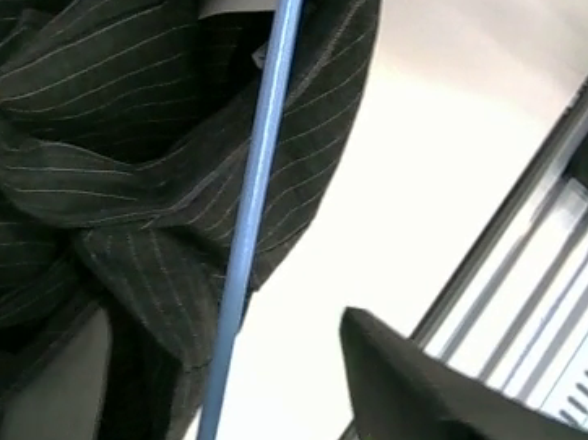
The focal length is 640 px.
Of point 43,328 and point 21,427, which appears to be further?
point 43,328

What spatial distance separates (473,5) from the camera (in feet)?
1.548

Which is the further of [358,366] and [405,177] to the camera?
[405,177]

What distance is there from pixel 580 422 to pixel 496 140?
0.203m

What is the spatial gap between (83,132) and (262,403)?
0.203 meters

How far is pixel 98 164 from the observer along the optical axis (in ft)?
0.966

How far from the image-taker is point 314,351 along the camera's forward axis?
0.411 metres

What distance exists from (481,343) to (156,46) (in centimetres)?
28.8

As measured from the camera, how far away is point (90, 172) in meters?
0.292

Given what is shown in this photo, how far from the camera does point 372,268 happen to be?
0.428 m

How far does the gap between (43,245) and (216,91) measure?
0.416 feet

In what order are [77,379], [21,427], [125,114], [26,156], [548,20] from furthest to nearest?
[548,20]
[125,114]
[26,156]
[77,379]
[21,427]

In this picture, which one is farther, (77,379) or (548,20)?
(548,20)

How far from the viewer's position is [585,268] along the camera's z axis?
1.521 feet

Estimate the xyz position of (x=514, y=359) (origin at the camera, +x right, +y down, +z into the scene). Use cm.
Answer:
(14.8, 9.5, 44.2)

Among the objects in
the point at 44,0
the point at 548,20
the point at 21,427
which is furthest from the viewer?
the point at 548,20

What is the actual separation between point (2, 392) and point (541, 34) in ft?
1.582

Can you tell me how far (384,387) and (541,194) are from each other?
396mm

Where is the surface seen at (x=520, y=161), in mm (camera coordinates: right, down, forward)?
(159, -41, 465)

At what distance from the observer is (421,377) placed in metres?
0.098

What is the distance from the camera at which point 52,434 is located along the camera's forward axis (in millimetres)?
93

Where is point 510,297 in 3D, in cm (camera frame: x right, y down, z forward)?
(14.8, 5.4, 44.8)

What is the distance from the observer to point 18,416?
0.079 meters
